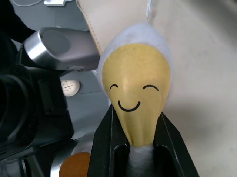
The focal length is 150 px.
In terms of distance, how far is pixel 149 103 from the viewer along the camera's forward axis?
0.207 feet

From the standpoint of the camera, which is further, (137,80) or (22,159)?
(22,159)

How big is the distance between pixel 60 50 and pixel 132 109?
25.5cm

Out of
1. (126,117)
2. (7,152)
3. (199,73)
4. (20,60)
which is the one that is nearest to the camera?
(126,117)

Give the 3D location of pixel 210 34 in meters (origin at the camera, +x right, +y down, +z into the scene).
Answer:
(0.069, -0.040, 0.107)

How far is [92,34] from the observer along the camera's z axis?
0.408 feet

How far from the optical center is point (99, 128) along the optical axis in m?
0.07

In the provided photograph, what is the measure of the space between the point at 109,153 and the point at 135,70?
3.6 cm

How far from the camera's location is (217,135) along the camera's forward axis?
0.301 feet

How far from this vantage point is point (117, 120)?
6.9 cm

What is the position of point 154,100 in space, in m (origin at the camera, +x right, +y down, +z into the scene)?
(0.016, 0.006, 0.064)

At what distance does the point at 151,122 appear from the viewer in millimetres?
63

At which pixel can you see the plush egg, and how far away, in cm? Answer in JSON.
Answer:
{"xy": [137, 92], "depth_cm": 6.3}

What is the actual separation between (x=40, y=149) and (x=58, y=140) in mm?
27

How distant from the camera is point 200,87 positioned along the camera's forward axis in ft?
0.33

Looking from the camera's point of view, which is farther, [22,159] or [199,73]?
[22,159]

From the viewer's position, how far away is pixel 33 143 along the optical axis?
190 mm

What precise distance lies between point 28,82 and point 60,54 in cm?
9.1
